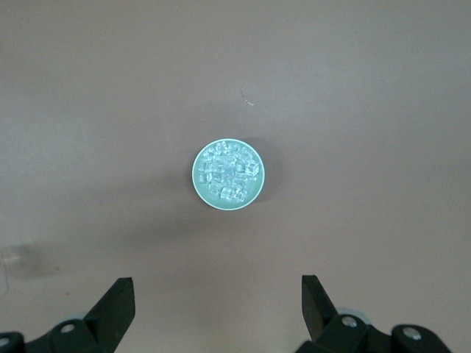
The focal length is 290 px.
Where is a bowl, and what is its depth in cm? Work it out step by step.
Location: (201, 190)
Opposite edges: (192, 179), (264, 170)
Span in the image = √((264 - 192)² + (179 - 170)²) = 73 px
Actual span ≈ 13.7 cm
Depth = focal length · actual span / span in the image = 290 · 13.7 / 73 = 54.4 cm
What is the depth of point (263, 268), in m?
0.61
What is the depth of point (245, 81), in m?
0.55
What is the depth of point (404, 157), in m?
0.57
